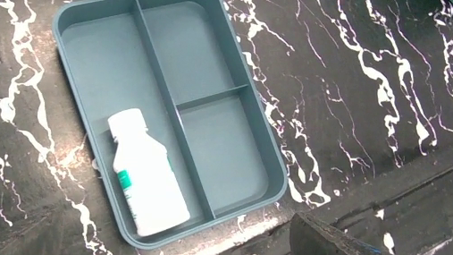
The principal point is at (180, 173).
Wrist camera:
Question: xyz of the white bottle relative to the camera, in cm, axes x right, y down, z forward.
Answer: (-1.8, 2.5, 30.4)

